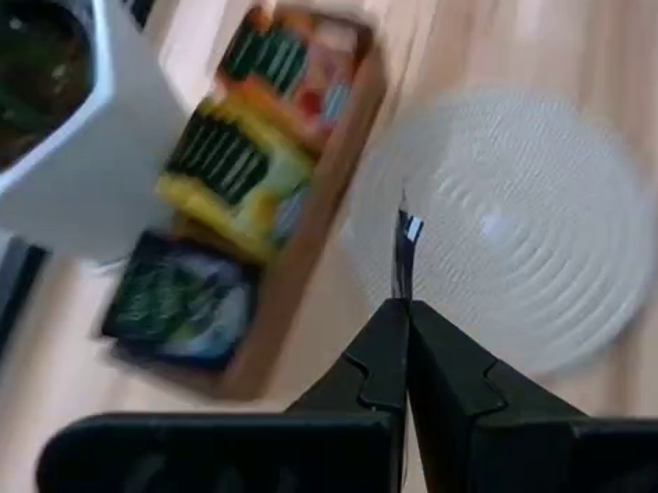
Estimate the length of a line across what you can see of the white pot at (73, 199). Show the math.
Actual size: about 12.4 cm
Opposite edges: (24, 237), (149, 47)
Apparent size = sqrt((149 - 24)^2 + (237 - 47)^2) = 227 px
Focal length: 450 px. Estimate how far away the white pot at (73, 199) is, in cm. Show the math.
Depth = focal length * actual size / apparent size = 450 * 12.4 / 227 = 24.6 cm
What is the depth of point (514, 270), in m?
0.283
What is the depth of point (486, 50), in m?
0.341
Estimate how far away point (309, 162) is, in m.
0.287
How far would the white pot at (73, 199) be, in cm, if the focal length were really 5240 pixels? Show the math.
Depth = focal length * actual size / apparent size = 5240 * 12.4 / 227 = 286.2 cm
